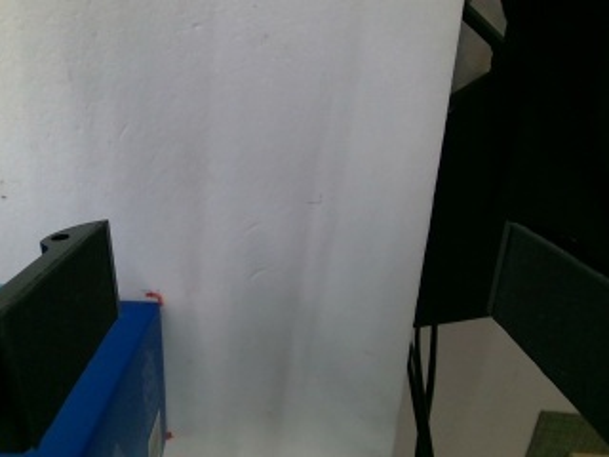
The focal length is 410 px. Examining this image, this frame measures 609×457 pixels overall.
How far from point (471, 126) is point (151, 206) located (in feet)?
0.795

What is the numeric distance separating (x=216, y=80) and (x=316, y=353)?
0.159 metres

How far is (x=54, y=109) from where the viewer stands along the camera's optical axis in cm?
18.8

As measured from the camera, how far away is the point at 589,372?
77 millimetres

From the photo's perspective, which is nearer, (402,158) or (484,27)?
(402,158)

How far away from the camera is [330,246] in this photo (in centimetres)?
22.4

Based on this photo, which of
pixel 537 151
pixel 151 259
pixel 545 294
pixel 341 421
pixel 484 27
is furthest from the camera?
pixel 484 27

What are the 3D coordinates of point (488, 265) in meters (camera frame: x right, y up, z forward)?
(0.146, -0.030, 0.346)

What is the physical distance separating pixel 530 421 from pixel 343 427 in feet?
3.941

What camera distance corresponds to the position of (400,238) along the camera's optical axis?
0.742 ft

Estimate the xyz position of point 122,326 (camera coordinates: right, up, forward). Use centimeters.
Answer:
(-9.1, -4.9, 19.8)

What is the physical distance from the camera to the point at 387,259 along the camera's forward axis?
9.02 inches

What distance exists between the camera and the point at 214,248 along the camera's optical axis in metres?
0.217

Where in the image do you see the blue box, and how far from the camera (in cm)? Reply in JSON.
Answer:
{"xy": [128, 379], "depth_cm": 17.4}

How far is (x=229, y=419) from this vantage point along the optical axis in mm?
251

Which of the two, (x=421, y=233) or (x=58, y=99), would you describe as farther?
(x=421, y=233)

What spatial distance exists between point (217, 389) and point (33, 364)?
0.195 meters

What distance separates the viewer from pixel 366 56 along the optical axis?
197 mm
